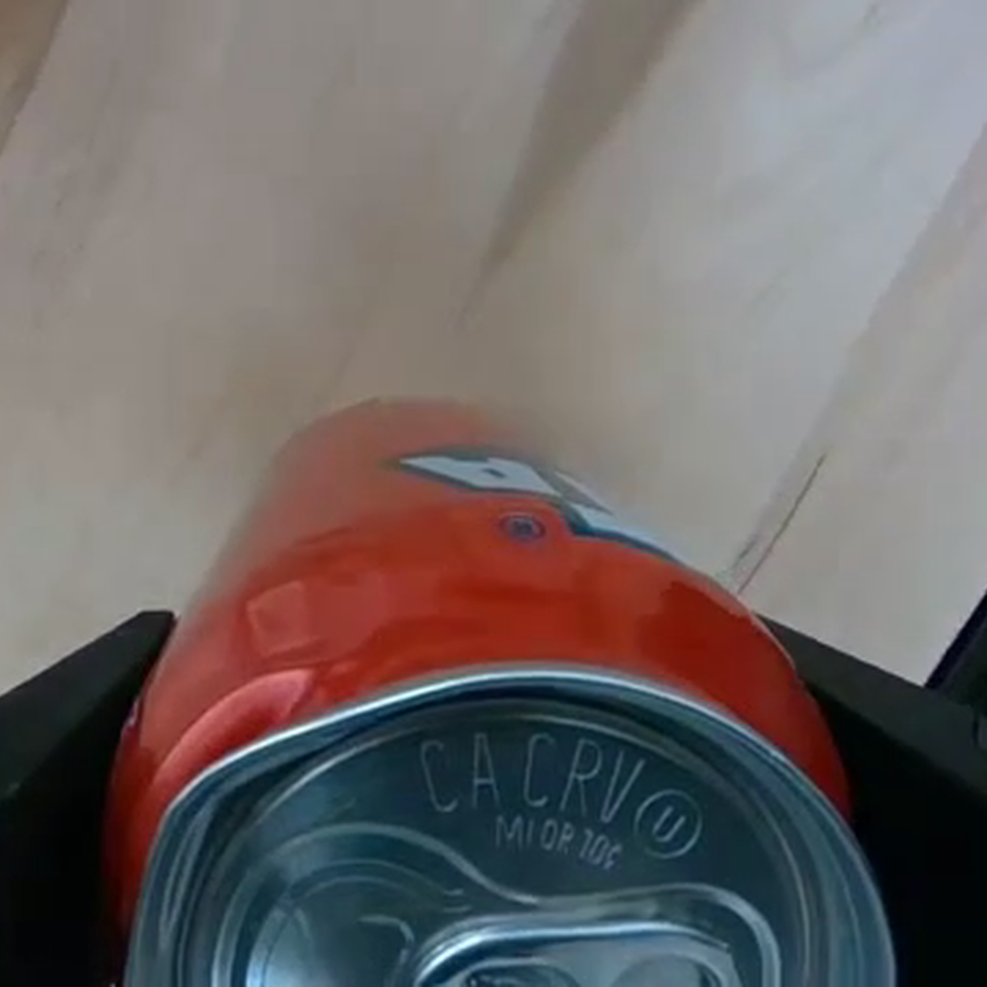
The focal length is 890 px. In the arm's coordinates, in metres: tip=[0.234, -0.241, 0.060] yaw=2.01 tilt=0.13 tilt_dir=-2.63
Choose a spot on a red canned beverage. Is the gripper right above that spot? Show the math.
Red canned beverage: pixel (481, 771)
Where the gripper would land: (444, 655)
Error right in the picture ~ -0.002 m
Error up in the picture ~ 0.011 m (measured parallel to the ground, though from here the point appears below the landing spot)
Picture right, in the arm's axes = (cos(yaw), sin(yaw)) = (cos(2.01), sin(2.01)) = (-0.425, 0.905)
Picture up, in the arm's axes = (-sin(yaw), cos(yaw)) = (-0.905, -0.425)
Move = error right * picture right + error up * picture up = -0.002 * (-0.425, 0.905) + 0.011 * (-0.905, -0.425) = (-0.009, -0.006) m
Goal = tip + move = (0.234, -0.241) + (-0.009, -0.006) = (0.225, -0.247) m
Distance to move = sqrt((-0.009)**2 + (-0.006)**2) = 0.011 m
Lined up (within 0.02 m)? 0.011 < 0.02, so yes
